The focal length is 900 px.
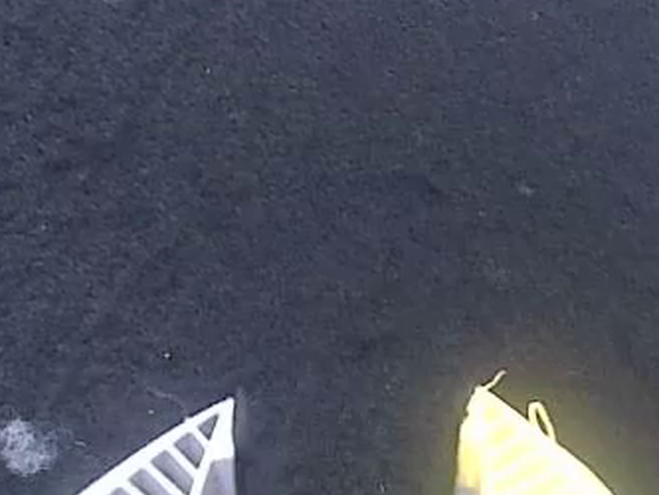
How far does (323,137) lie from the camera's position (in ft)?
0.787

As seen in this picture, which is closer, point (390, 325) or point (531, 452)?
point (531, 452)

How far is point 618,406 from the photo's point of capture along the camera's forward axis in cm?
22.1

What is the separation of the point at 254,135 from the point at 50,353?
0.258 ft

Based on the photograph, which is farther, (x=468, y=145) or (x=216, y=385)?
(x=468, y=145)

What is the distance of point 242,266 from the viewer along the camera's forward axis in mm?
211

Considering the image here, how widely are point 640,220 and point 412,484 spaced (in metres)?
0.114

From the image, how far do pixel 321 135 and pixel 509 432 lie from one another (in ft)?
0.426

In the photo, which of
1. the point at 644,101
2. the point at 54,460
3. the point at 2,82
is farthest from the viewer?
the point at 644,101

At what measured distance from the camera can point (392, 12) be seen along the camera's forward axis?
10.84 inches

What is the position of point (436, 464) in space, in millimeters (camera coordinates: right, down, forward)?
(24, 48, 198)

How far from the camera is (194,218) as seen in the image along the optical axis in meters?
0.214

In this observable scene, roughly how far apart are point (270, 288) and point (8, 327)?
5.7 centimetres

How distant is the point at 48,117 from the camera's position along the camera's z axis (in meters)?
0.218

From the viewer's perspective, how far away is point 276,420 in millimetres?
192

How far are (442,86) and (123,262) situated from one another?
11.2cm

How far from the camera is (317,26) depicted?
26.2cm

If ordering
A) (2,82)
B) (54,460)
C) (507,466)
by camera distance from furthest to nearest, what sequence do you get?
1. (2,82)
2. (54,460)
3. (507,466)

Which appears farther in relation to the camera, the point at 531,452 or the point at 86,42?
the point at 86,42

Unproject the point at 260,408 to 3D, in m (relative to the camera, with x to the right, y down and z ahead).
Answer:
(-0.015, 0.035, 0.193)

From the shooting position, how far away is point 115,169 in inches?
8.47

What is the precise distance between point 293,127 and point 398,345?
0.066m

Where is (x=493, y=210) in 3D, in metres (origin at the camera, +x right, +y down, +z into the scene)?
(0.044, -0.010, 0.244)
